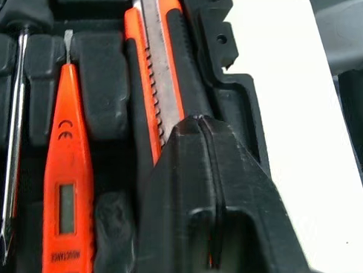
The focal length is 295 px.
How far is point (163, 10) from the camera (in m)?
0.14
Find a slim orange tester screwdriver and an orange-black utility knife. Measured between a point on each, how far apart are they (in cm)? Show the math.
Slim orange tester screwdriver: at (65, 154), depth: about 10.9 cm
Orange-black utility knife: at (160, 50), depth: about 13.1 cm
Gap in the image plane: about 5.5 cm
Depth gap = 13.1 - 10.9 = 2.2 cm
Straight-line distance = sqrt(gap in the image plane^2 + depth gap^2) = sqrt(5.5^2 + 2.2^2) = 5.9 cm
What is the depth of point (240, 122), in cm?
12.3
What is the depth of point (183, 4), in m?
0.14
